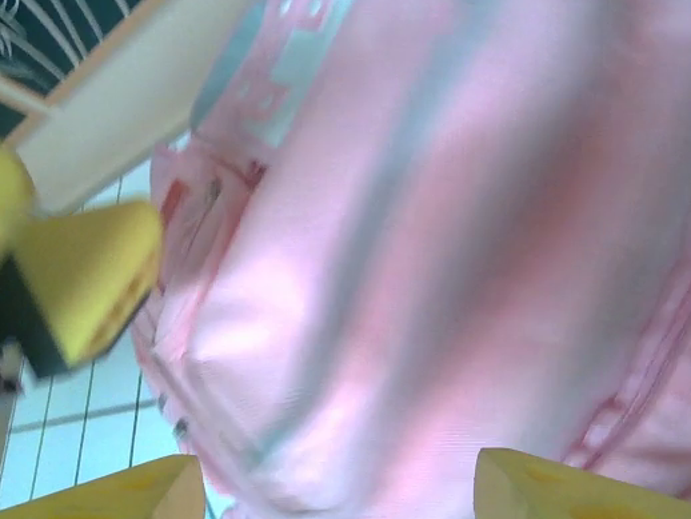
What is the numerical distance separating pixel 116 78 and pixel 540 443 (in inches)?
21.61

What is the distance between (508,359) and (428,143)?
0.299ft

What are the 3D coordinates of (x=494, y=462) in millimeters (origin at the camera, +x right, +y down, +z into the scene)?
(23, 32, 82)

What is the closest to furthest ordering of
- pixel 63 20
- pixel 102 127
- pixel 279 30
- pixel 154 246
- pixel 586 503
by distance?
pixel 586 503, pixel 154 246, pixel 279 30, pixel 63 20, pixel 102 127

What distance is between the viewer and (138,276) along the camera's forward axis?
18.8 centimetres

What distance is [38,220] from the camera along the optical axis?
0.617 ft

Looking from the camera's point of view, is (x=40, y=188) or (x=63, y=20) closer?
(x=63, y=20)

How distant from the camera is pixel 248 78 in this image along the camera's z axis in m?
0.33

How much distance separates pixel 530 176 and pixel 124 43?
466 millimetres

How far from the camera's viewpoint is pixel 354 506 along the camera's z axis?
0.22m

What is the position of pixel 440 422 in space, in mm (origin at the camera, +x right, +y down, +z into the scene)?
(38, 65, 208)

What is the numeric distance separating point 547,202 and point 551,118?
0.03 metres

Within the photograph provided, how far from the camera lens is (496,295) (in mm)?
207

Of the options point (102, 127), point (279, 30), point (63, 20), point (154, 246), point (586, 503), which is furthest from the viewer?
point (102, 127)

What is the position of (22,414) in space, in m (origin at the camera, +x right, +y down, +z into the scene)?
(-0.414, 0.198, 0.645)

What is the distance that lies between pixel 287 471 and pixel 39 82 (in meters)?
0.54

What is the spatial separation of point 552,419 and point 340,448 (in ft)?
0.28

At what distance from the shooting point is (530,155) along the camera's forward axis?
0.672 ft

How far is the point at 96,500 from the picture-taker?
7.0 centimetres

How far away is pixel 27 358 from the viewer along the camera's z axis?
7.25 inches

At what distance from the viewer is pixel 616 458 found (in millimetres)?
200

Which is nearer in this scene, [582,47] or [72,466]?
[582,47]
